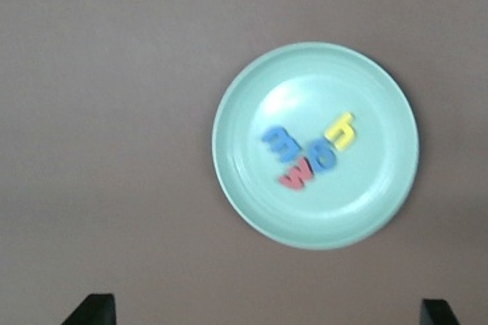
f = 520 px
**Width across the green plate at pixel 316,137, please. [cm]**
20.0 cm

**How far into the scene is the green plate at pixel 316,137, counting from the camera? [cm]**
52.0 cm

